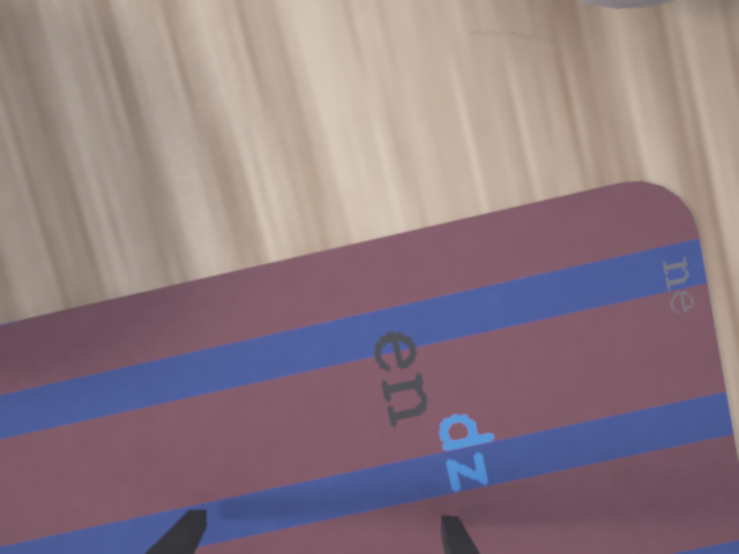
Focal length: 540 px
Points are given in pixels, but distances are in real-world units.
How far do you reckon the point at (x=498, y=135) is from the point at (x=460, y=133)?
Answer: 0.8 centimetres.
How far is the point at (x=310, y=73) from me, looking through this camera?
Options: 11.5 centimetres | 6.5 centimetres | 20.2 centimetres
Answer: 11.5 centimetres
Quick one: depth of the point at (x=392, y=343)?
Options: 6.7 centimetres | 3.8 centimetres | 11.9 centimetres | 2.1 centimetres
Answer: 11.9 centimetres
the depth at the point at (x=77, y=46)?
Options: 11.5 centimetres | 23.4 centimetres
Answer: 11.5 centimetres
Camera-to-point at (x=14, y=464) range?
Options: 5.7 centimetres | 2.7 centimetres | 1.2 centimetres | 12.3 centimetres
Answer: 12.3 centimetres
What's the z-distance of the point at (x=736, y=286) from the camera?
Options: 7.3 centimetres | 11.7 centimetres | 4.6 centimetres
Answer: 11.7 centimetres
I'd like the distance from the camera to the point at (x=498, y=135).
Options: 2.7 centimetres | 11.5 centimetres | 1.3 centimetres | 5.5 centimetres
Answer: 11.5 centimetres
